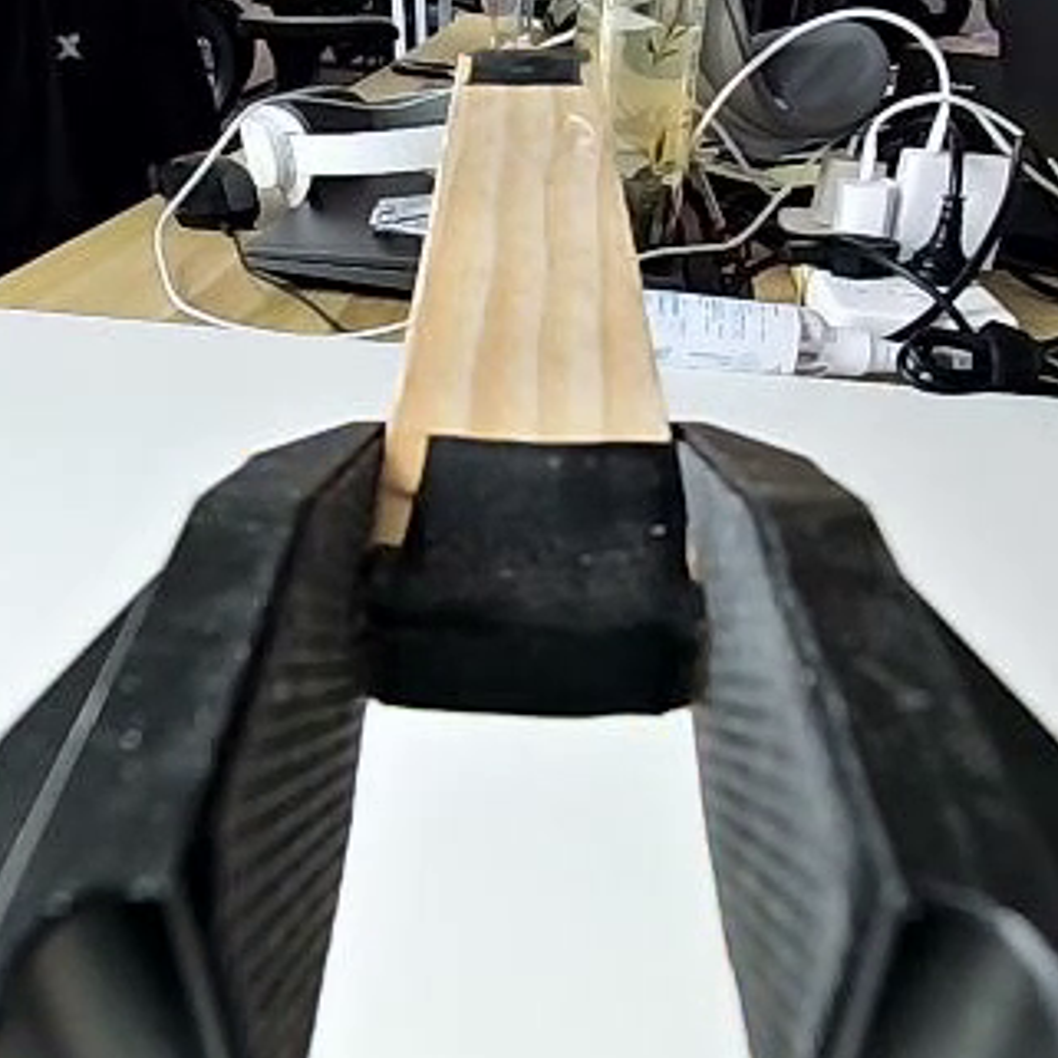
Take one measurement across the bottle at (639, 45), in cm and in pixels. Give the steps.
Real size ≈ 6.4 cm
Edges: (579, 41), (701, 51)
Apparent size = √((701 − 579)² + (51 − 41)²) = 122 px
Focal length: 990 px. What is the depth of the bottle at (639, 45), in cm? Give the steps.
Depth = focal length × real size / apparent size = 990 × 6.4 / 122 = 51.9 cm
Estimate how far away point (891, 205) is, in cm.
56.7
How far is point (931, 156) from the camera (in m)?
0.557
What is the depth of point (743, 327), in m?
0.468
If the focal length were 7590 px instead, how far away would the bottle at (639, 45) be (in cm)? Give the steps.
Depth = focal length × real size / apparent size = 7590 × 6.4 / 122 = 398.2 cm
